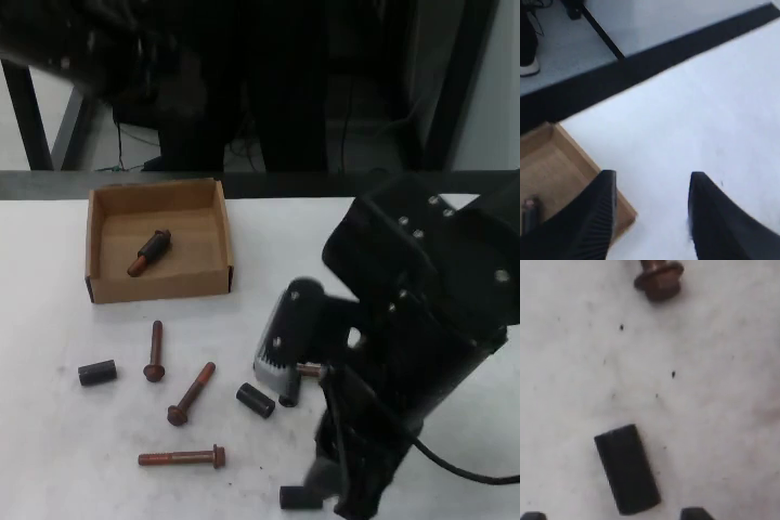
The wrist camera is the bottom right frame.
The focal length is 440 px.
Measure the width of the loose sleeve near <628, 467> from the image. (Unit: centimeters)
1.7
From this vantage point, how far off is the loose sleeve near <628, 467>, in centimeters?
17.1
